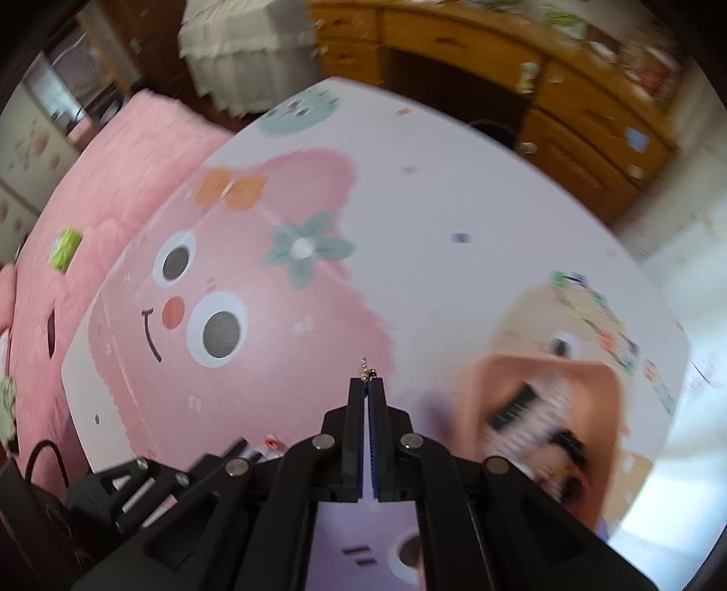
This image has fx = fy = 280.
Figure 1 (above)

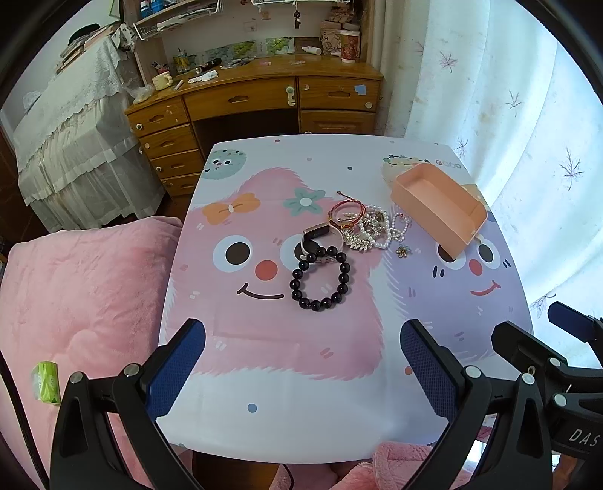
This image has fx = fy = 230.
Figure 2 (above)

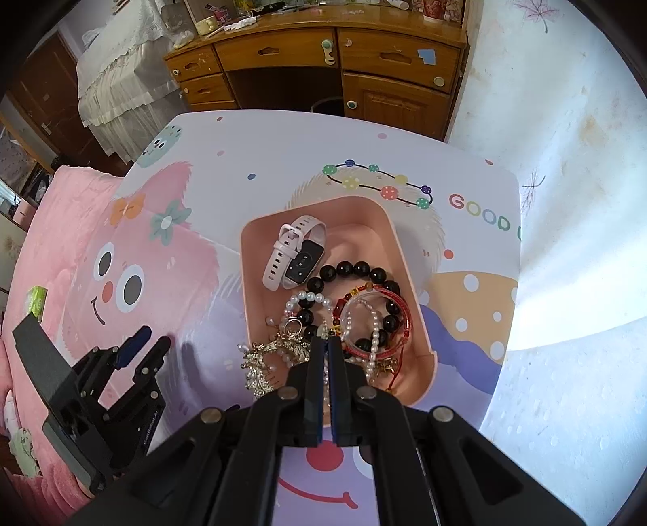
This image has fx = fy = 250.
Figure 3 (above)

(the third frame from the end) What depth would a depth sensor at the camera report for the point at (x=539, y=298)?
20.1 cm
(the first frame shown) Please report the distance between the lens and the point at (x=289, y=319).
21.6 cm
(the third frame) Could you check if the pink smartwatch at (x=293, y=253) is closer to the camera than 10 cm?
No
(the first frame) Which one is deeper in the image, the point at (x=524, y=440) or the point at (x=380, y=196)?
The point at (x=380, y=196)
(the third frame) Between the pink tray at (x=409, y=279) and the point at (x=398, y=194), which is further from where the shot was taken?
The point at (x=398, y=194)
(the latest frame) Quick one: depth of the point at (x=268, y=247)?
23.5 cm
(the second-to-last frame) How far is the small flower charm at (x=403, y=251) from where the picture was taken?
35.4 cm
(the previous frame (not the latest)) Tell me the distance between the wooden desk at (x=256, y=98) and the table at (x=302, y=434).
105.1 cm
